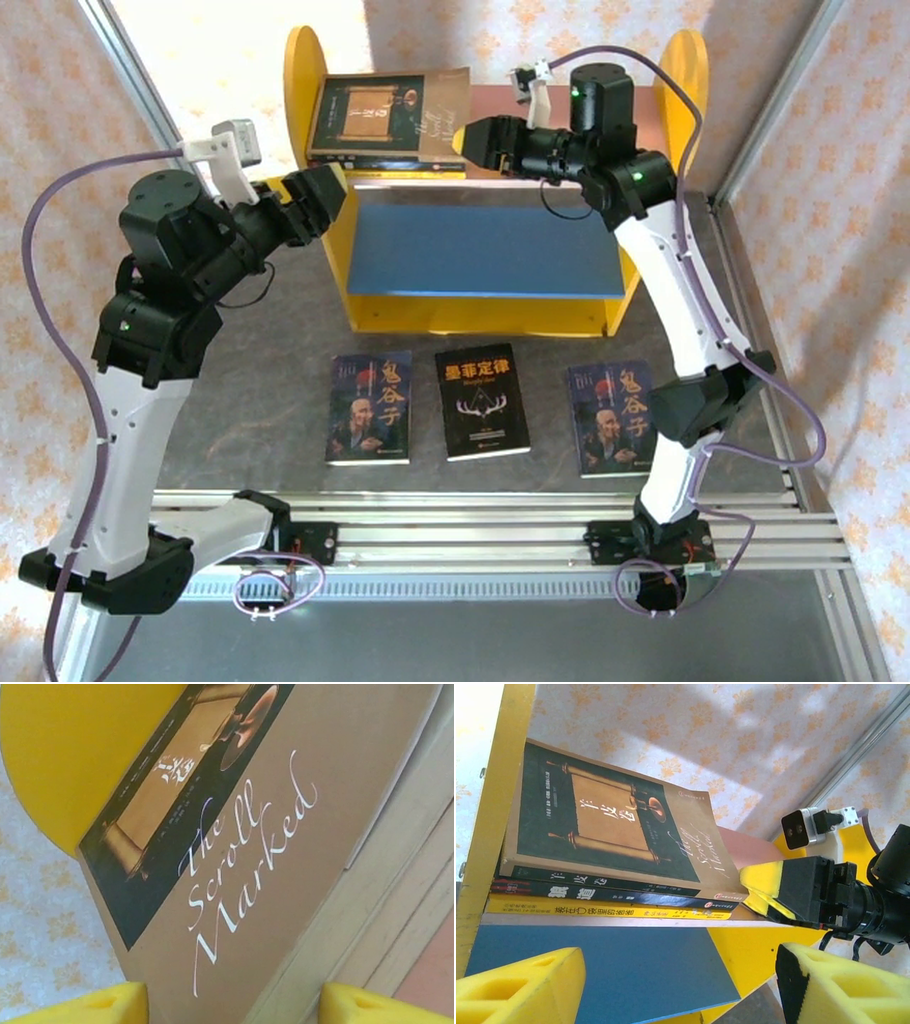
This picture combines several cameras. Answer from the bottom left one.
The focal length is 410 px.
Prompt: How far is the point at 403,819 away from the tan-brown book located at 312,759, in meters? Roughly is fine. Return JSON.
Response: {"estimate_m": 0.03}

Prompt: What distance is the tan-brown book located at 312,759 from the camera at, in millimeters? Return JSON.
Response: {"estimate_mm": 109}

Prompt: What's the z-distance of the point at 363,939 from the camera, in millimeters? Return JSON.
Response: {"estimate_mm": 92}

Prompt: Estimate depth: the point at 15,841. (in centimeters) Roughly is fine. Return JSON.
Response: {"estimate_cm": 63}

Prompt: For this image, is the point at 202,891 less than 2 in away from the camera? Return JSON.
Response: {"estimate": false}

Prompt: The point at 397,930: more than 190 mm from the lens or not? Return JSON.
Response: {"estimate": false}

